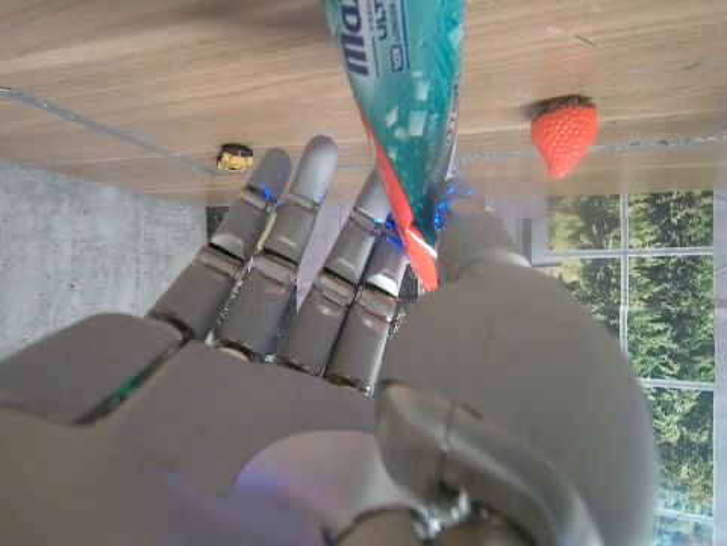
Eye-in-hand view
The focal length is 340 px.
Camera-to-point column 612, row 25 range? approx. 7.0 inches
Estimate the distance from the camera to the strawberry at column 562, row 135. approx. 9.8 inches
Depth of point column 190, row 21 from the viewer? approx. 6.6 inches
